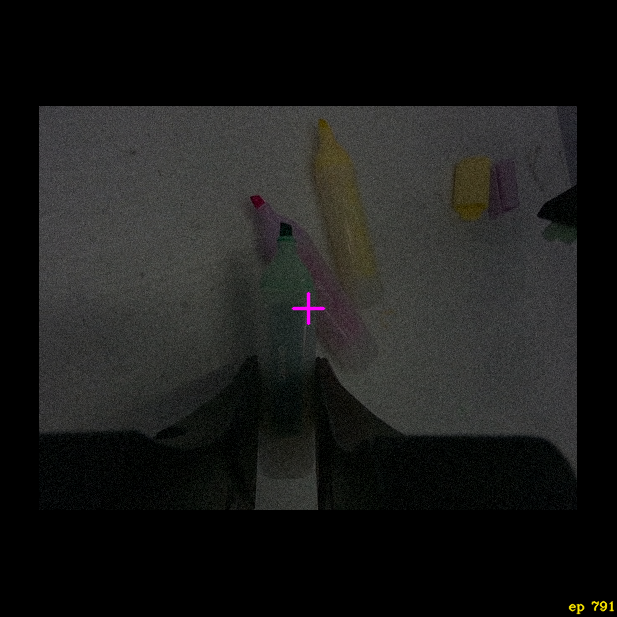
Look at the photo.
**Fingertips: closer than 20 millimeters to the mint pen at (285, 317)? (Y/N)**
N

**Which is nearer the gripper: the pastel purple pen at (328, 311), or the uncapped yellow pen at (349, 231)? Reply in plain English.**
Comparing the pastel purple pen at (328, 311) with the uncapped yellow pen at (349, 231), the fingertips are nearer to the pastel purple pen.

